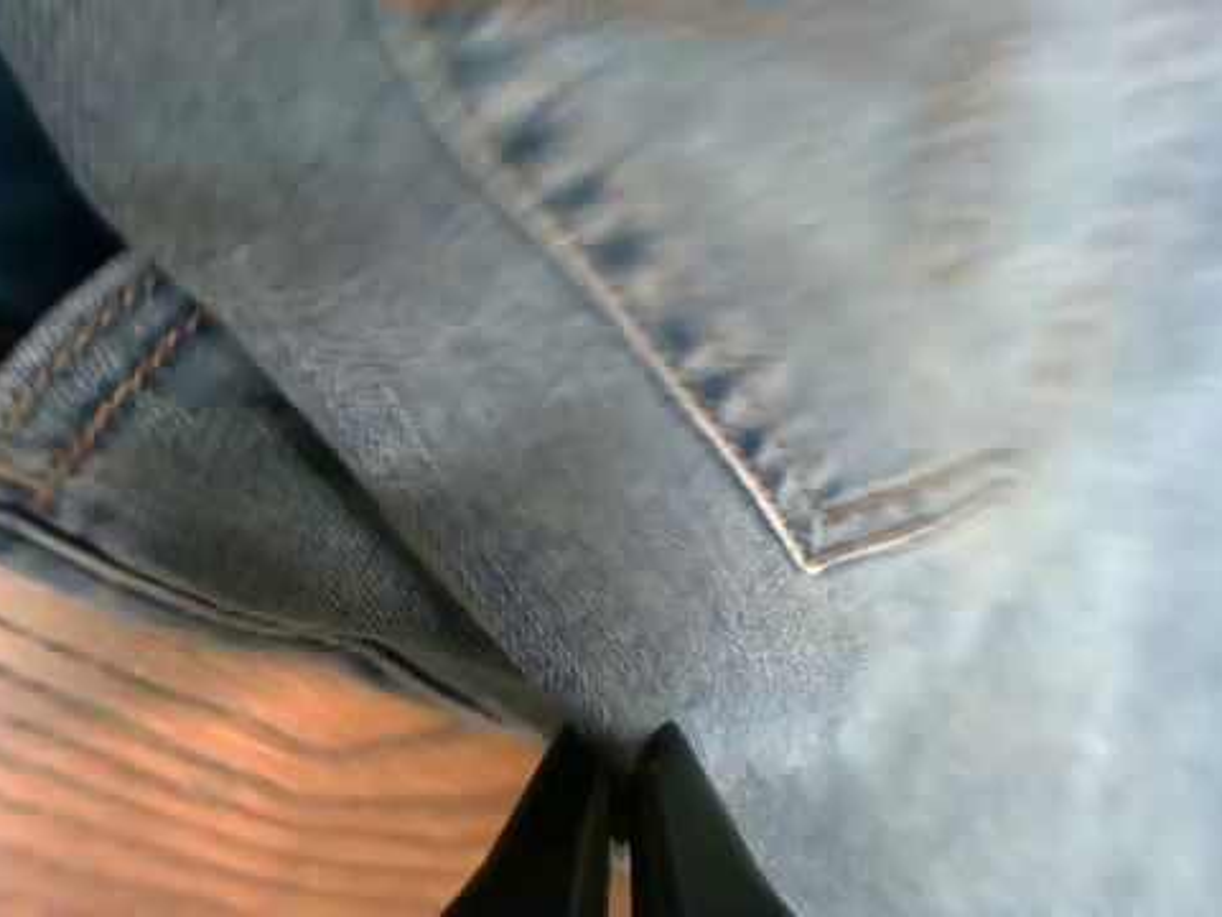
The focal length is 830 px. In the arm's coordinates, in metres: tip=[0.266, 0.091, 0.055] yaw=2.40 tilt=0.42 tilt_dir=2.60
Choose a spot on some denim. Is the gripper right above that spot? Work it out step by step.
Denim: at (734, 380)
Spot straight below the gripper: (484, 533)
Error right in the image: about 0.052 m
Error up in the image: about 0.022 m
Image right, in the arm's axes = (cos(yaw), sin(yaw)) = (cos(2.40), sin(2.40)) = (-0.737, 0.675)
Image up, in the arm's axes = (-sin(yaw), cos(yaw)) = (-0.675, -0.737)
Move = error right * image right + error up * image up = 0.052 * (-0.737, 0.675) + 0.022 * (-0.675, -0.737) = (-0.053, 0.019) m
Target = tip + move = (0.266, 0.091) + (-0.053, 0.019) = (0.213, 0.110) m
Distance to move = sqrt((-0.053)^2 + 0.019^2) = 0.056 m
Lined up (within 0.02 m)? 0.056 >= 0.02, so no
